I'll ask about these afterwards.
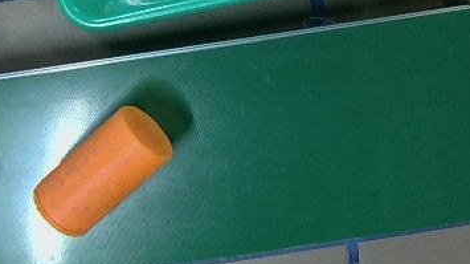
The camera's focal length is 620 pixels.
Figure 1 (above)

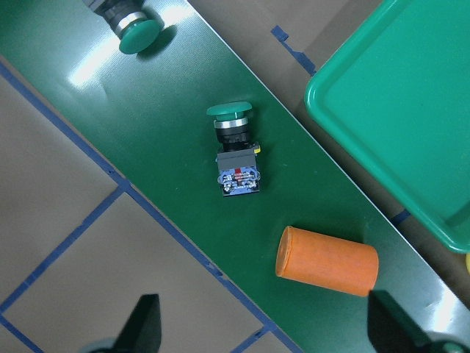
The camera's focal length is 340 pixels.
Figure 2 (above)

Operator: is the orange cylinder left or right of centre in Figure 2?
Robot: right
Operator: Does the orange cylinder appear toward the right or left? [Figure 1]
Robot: left
